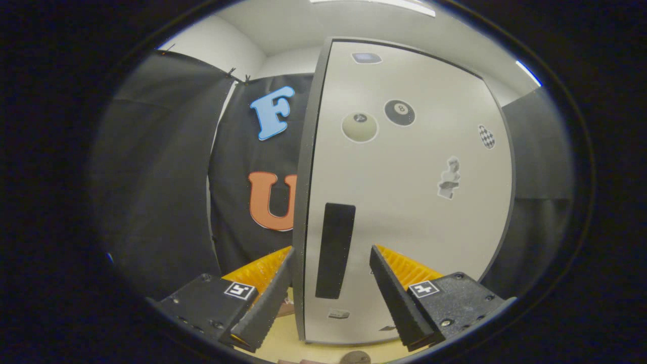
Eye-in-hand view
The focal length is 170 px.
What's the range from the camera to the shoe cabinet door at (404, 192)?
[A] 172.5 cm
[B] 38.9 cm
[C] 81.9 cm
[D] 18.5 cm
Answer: [D]
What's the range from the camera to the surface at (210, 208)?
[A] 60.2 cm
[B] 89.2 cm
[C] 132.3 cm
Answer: [B]
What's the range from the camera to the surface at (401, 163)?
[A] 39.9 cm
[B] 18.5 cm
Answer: [B]
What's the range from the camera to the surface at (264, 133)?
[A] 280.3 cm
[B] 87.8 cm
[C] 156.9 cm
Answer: [B]
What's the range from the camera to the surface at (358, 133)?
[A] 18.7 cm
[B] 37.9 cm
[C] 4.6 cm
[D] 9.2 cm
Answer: [A]
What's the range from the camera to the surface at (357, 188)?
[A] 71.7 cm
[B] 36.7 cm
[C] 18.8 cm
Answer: [C]
